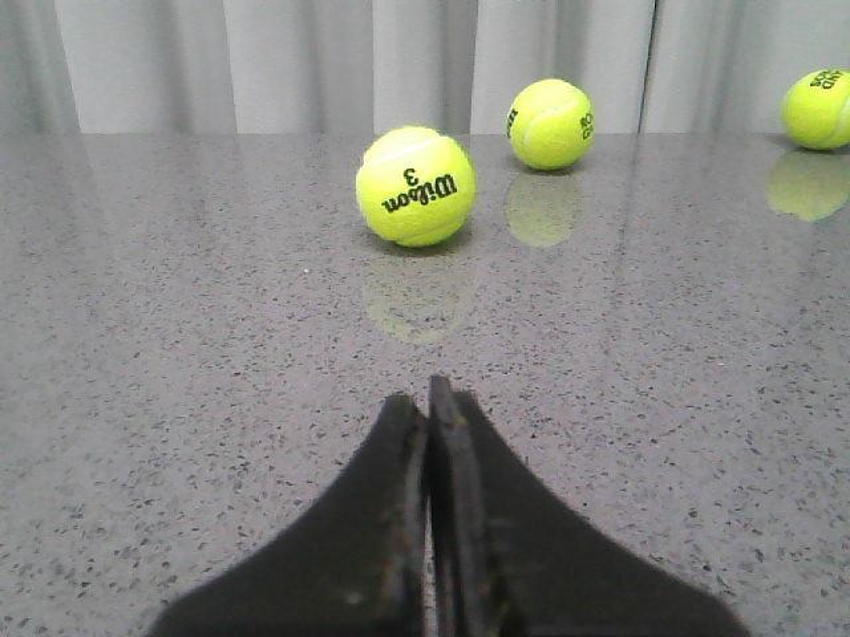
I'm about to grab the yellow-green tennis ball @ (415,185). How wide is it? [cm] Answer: 6.9 cm
